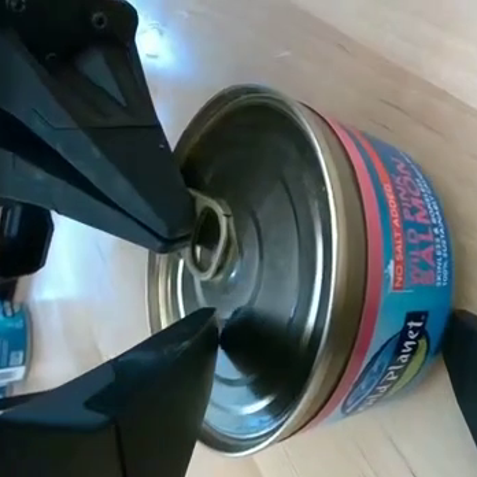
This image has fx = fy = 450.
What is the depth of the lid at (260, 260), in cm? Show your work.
Actual size: about 7.8 cm
Endpoints: (215, 448), (299, 105)
Size in pixels = sqrt((299 - 215)^2 + (448 - 105)^2) = 353 px
Distance = focal length * actual size / size in pixels = 450 * 7.8 / 353 = 9.9 cm
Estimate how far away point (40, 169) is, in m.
0.12
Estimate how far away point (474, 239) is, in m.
0.10
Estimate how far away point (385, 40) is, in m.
0.12
